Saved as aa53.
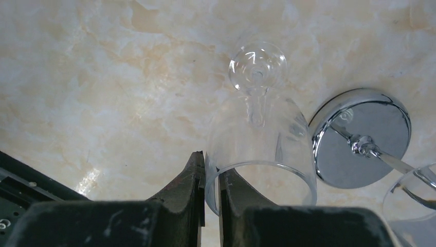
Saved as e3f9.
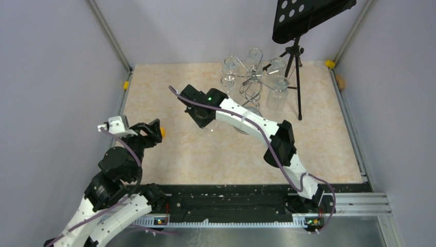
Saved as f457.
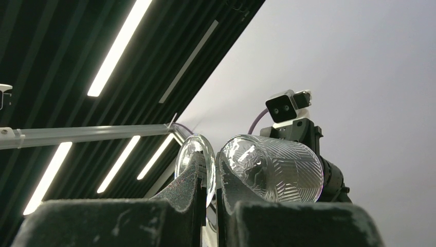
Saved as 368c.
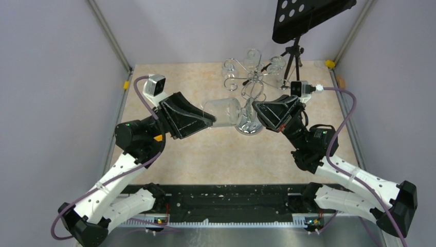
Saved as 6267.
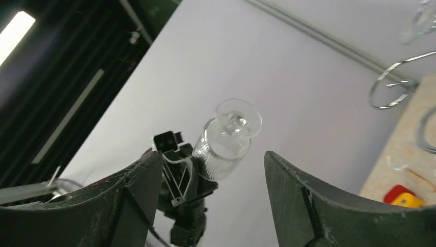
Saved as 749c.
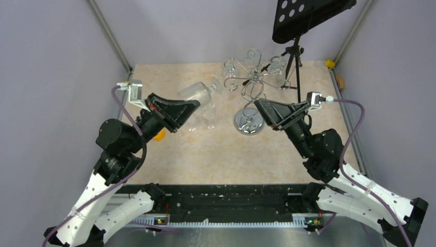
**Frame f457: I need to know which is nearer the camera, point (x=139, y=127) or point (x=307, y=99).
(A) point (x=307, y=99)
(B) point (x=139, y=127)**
A

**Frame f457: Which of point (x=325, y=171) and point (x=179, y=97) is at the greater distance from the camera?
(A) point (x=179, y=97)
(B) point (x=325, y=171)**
A

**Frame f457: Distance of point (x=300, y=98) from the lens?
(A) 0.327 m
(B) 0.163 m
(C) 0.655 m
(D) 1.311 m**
A

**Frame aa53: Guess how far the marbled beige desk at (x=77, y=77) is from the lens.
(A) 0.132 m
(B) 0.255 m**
B

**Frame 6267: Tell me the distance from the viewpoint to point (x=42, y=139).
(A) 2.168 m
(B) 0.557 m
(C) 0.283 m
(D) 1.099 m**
A

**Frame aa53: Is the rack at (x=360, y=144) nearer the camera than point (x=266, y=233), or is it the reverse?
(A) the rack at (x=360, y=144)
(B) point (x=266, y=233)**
B

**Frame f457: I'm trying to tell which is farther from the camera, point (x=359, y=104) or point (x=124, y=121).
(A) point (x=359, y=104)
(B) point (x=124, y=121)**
B

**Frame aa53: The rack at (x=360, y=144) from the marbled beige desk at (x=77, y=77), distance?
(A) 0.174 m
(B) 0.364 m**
B

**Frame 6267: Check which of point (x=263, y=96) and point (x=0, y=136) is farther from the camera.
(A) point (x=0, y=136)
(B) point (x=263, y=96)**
A

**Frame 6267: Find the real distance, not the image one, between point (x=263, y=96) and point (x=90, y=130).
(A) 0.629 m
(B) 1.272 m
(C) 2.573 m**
C

